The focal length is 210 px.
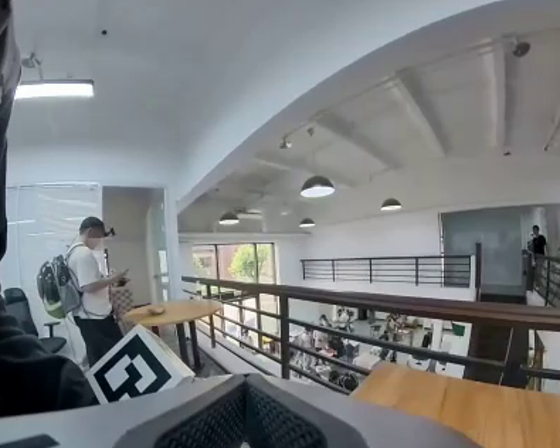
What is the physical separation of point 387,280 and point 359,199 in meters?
2.614

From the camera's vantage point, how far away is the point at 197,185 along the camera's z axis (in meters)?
2.443

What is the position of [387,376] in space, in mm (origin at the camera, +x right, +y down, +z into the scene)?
(400, 507, 602)

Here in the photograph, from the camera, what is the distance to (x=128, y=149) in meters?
2.587

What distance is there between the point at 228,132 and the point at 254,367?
2.133 metres

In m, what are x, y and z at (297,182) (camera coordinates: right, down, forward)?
(0.508, -1.244, 6.513)

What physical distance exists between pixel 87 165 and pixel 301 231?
21.536 feet

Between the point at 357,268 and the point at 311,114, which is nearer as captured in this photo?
the point at 311,114

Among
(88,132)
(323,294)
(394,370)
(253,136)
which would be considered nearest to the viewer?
(394,370)

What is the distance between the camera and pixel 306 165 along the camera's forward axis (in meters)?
5.549

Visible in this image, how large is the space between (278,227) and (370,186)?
10.355 ft

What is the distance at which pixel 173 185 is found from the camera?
2.929 metres

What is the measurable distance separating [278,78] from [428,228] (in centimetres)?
581.7

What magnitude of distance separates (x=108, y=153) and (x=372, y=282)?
7.094 meters

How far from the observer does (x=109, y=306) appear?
1232 millimetres

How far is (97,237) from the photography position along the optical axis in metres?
1.340

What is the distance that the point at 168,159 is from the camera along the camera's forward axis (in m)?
2.937

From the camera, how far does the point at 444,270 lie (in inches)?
202.39

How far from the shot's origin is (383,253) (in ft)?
20.517

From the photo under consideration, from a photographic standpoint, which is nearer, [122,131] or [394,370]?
[394,370]

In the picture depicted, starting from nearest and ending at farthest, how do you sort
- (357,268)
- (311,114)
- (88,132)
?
(311,114)
(88,132)
(357,268)

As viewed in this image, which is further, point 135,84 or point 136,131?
point 136,131

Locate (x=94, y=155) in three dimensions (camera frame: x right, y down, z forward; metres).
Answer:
(-2.407, -1.057, 2.276)
